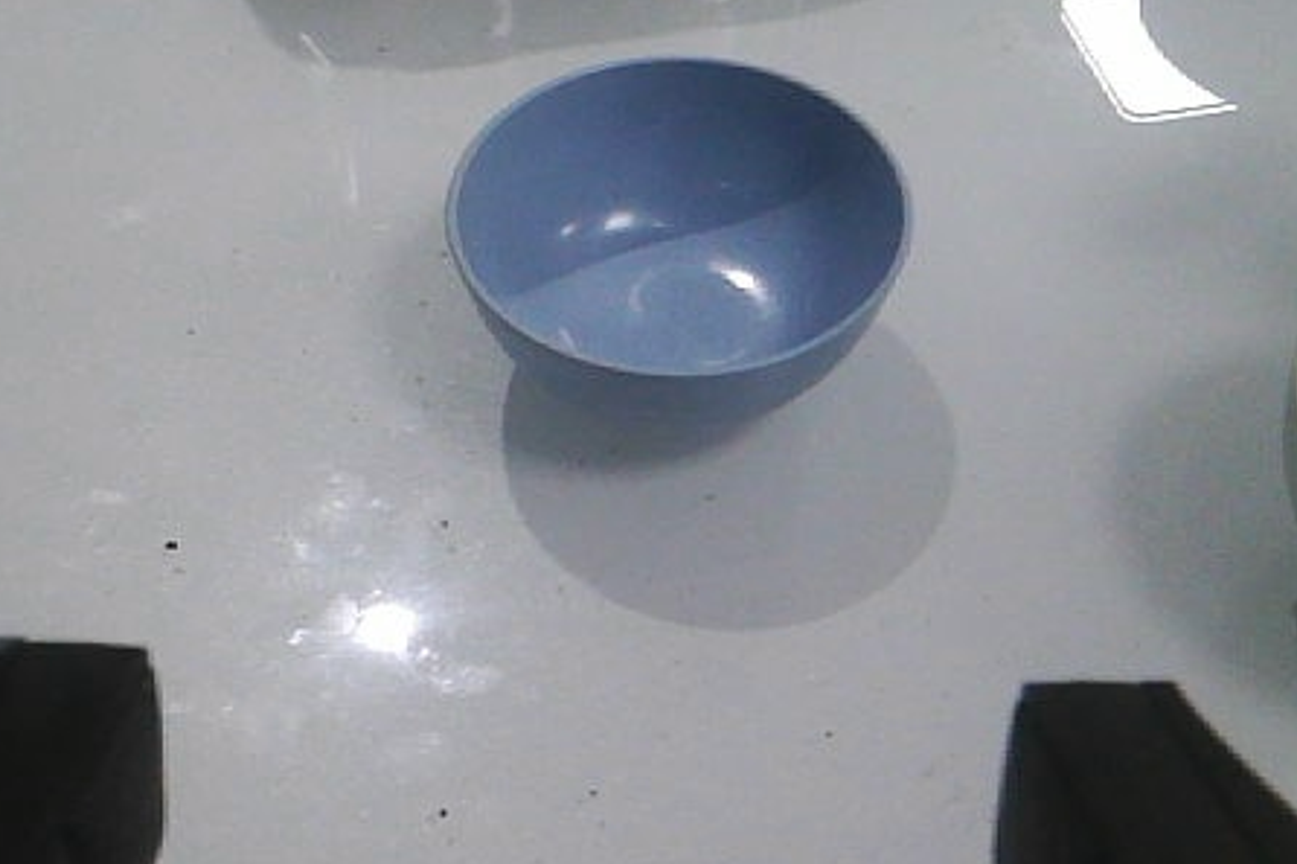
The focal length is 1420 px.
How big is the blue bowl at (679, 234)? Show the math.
Actual span ≈ 13.1 cm
Edges: (452, 241), (905, 241)
Apparent span = 905 − 452 = 453 px
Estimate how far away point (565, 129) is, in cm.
45.8
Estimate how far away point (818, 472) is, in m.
0.42
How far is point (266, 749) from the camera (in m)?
0.37
